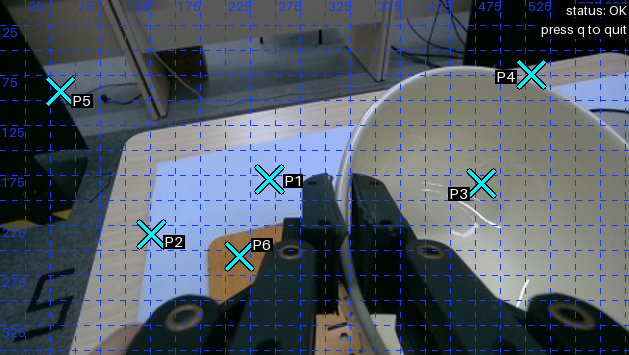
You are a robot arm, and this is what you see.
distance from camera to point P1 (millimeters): 327
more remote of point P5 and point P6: point P5
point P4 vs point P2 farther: point P4
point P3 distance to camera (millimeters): 141
